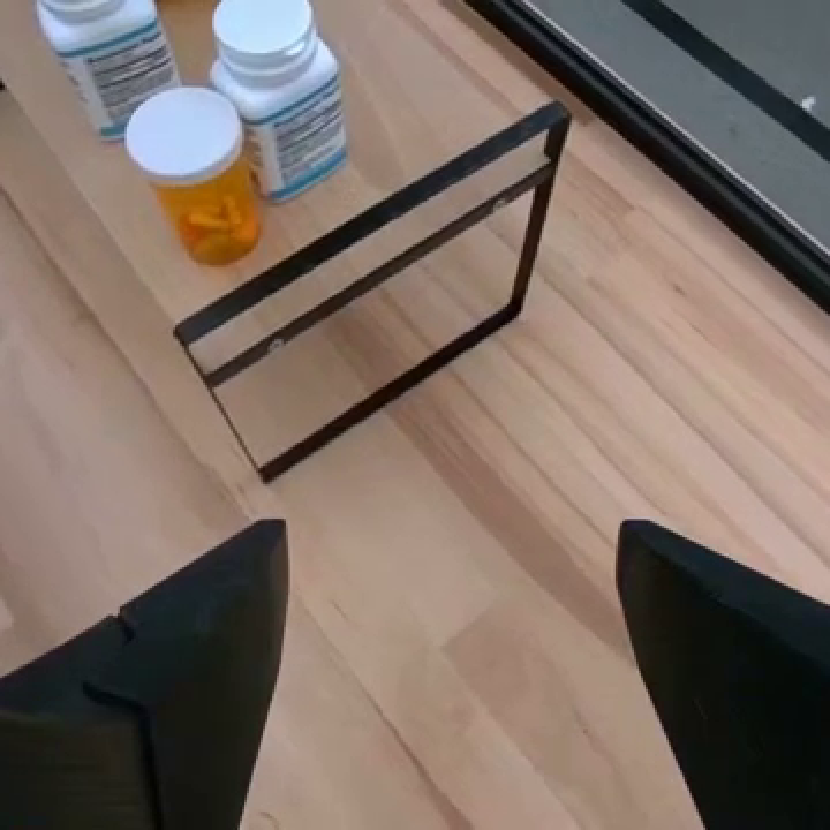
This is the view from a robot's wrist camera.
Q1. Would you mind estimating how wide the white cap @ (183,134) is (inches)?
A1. 1.8 in

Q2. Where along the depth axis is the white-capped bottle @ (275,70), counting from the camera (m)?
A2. 0.293 m

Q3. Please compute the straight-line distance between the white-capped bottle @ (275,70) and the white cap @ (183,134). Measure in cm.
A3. 4.4 cm

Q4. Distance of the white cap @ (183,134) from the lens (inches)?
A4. 11.6 in

